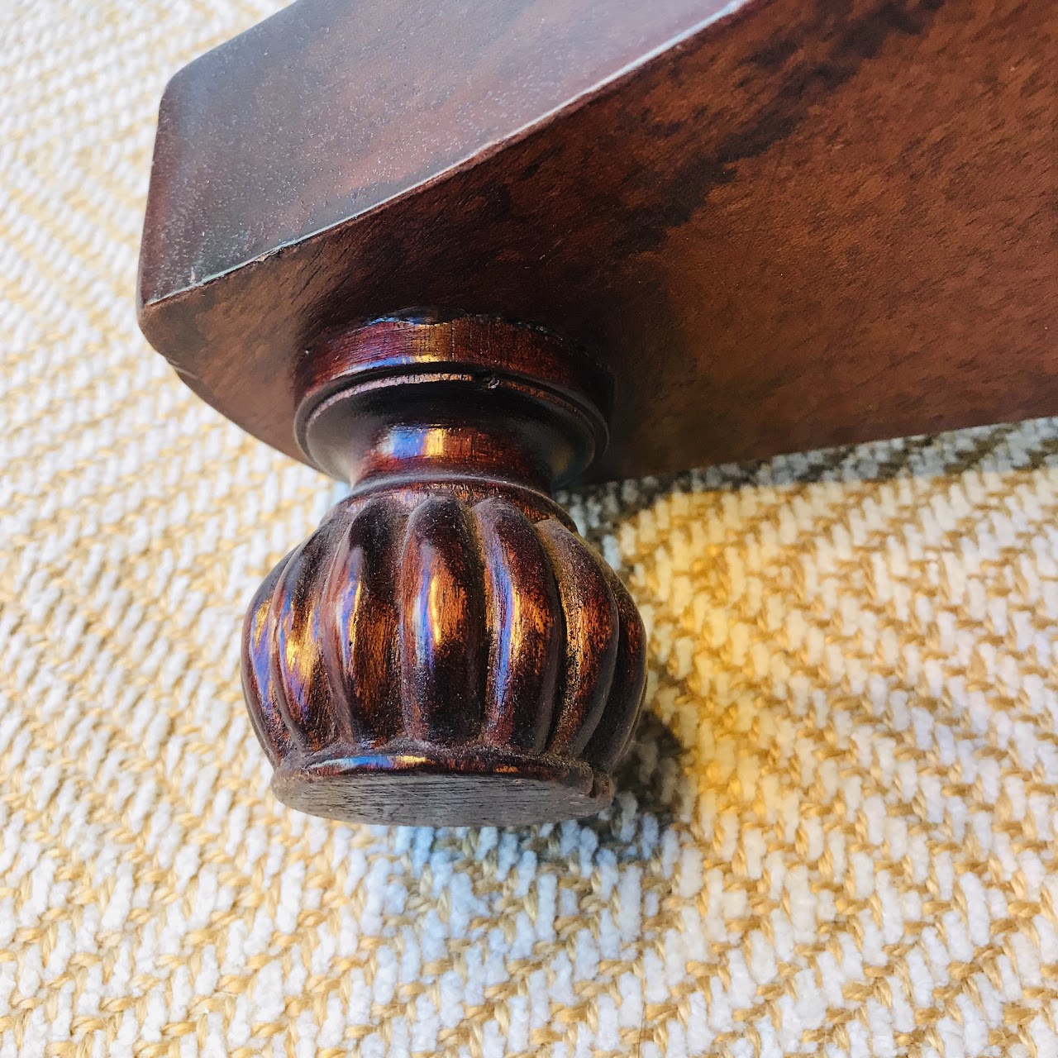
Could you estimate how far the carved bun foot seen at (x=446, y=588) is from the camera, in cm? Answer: 29.2 cm
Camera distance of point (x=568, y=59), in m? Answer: 0.292 m
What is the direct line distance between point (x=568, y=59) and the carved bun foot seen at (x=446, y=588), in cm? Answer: 10.6 cm
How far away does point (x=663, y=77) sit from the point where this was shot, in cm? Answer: 28.2 cm
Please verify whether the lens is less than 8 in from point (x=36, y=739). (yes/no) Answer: no
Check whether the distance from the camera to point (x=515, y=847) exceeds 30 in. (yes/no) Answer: no
